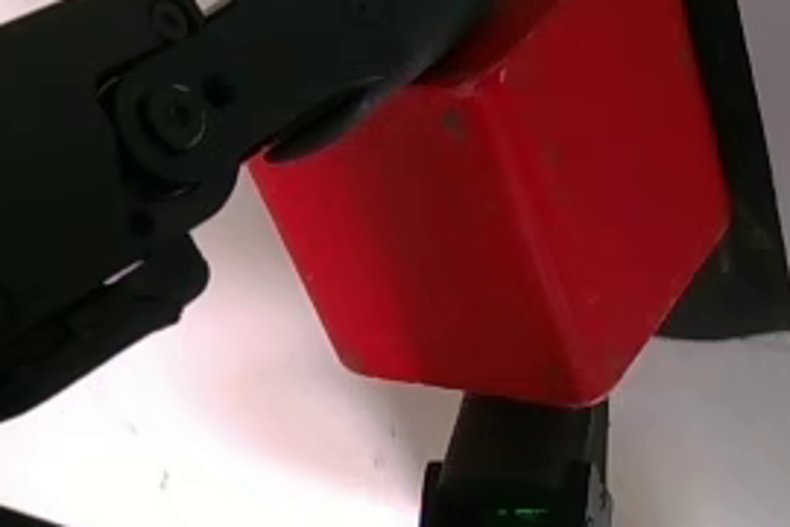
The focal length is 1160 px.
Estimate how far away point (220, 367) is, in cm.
28.8
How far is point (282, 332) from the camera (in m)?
0.265
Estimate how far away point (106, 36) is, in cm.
9.2
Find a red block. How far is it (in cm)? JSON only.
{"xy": [519, 218], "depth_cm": 12.7}
